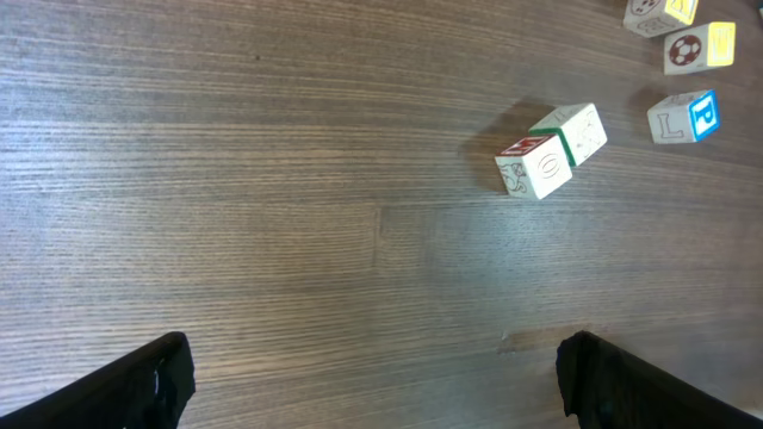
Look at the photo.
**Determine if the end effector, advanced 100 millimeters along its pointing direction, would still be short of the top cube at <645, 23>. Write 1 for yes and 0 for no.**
1

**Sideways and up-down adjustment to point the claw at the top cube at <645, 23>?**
188 millimeters to the right and 75 millimeters up

